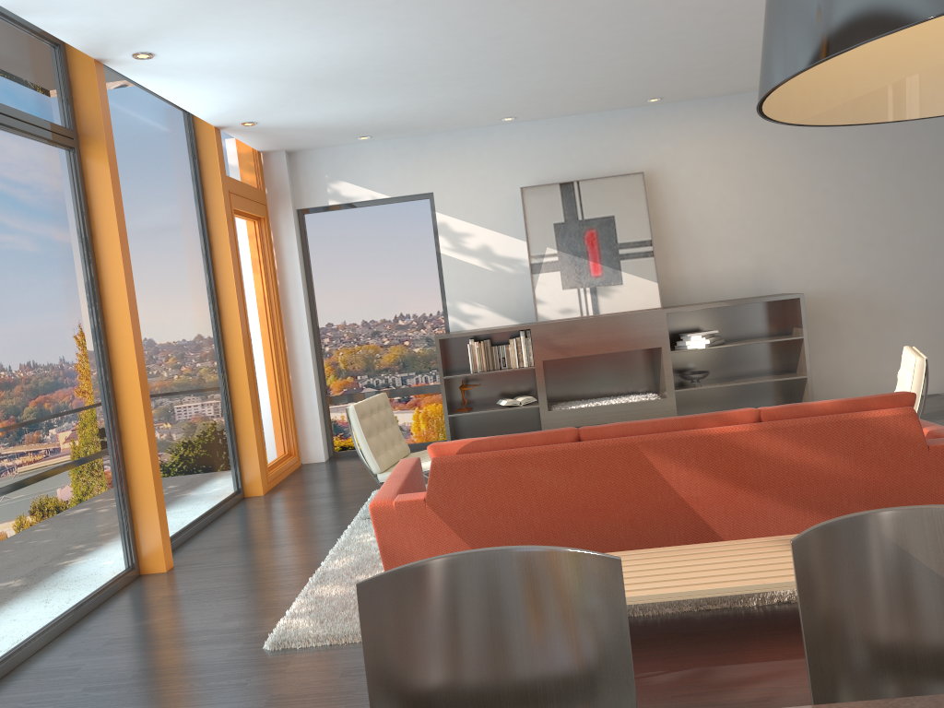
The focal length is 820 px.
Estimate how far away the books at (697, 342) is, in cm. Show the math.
Edge pixels: (676, 343), (724, 342)
Actual span ≈ 45.5 cm
Span in the image = sqrt((724 - 676)^2 + (343 - 342)^2) = 48 px
Distance = focal length * actual span / span in the image = 820 * 45.5 / 48 = 777.3 cm
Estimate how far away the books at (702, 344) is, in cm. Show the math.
Edge pixels: (675, 346), (724, 341)
Actual span ≈ 46.4 cm
Span in the image = sqrt((724 - 675)^2 + (346 - 341)^2) = 49 px
Distance = focal length * actual span / span in the image = 820 * 46.4 / 49 = 776.5 cm
